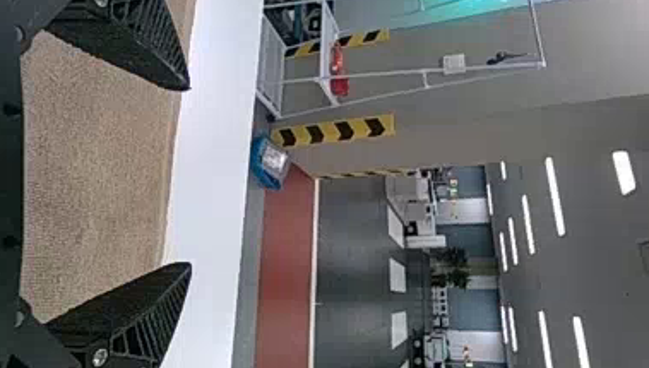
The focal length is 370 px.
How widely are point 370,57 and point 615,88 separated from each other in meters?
1.32

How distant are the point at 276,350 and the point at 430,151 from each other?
64.23 inches

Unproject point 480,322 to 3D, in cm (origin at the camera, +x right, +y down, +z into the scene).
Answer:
(523.9, 465.9, 1240.0)

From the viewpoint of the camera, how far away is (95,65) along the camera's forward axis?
297 millimetres

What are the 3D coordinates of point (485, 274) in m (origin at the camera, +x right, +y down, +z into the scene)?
(5.565, 3.134, 12.726)

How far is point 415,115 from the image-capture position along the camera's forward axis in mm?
2112

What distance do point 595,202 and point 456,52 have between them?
3270mm

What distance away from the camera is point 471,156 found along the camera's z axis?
2.53 m

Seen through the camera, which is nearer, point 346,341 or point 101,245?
point 101,245

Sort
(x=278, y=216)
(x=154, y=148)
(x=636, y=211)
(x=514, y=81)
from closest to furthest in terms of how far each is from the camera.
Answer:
1. (x=154, y=148)
2. (x=514, y=81)
3. (x=278, y=216)
4. (x=636, y=211)

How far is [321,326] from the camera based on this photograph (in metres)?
3.15

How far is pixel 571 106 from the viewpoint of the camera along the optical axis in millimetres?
1873

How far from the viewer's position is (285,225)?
103.32 inches

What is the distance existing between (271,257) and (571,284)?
4957 mm

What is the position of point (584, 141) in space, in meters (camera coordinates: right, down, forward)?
(1.617, -0.266, 2.241)

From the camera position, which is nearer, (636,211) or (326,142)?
(326,142)

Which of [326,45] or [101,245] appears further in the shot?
[326,45]

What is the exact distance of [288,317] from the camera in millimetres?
2591

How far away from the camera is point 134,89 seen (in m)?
0.33

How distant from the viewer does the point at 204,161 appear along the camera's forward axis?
0.44m

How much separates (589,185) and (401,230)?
4.21 m

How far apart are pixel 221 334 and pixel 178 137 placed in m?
0.24

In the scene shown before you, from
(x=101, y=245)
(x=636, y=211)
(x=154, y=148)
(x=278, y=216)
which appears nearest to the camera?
(x=101, y=245)
